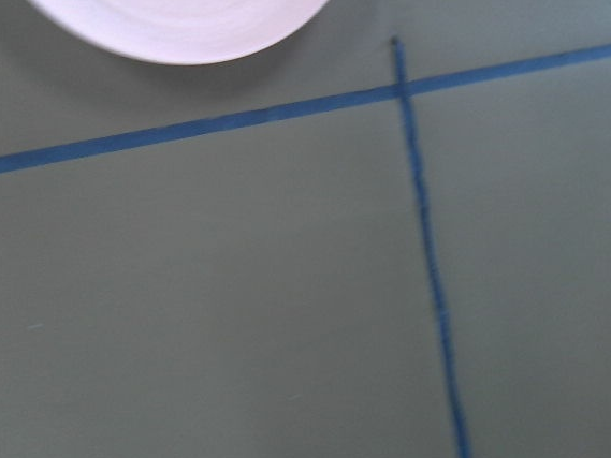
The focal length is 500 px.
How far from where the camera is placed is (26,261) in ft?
1.02

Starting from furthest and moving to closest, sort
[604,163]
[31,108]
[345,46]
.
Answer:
1. [604,163]
2. [345,46]
3. [31,108]

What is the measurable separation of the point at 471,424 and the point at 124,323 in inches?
10.44

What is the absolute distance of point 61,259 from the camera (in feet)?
1.04

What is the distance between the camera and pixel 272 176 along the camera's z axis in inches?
13.41

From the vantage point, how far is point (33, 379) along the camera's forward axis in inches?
12.47

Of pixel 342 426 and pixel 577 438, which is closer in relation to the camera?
pixel 342 426

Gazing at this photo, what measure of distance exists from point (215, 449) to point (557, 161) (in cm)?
33.1

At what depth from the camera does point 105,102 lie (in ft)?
1.04

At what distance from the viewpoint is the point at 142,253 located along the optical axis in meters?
0.33

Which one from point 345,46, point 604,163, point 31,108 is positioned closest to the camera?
point 31,108

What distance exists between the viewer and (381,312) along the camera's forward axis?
14.21 inches

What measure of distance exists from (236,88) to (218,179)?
0.202 ft

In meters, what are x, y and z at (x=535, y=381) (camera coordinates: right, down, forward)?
(0.181, 0.120, 0.390)

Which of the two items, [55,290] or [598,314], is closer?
[55,290]

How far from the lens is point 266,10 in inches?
12.59

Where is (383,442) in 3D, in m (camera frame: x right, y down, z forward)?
(0.058, 0.157, 0.366)

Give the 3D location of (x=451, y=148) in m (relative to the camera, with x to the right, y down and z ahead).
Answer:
(0.108, -0.060, 0.365)

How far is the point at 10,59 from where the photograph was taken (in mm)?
304

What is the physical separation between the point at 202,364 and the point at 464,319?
0.19m

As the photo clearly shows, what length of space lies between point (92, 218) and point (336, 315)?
174 mm

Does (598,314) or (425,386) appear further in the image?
(598,314)

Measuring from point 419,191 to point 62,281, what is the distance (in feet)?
0.81
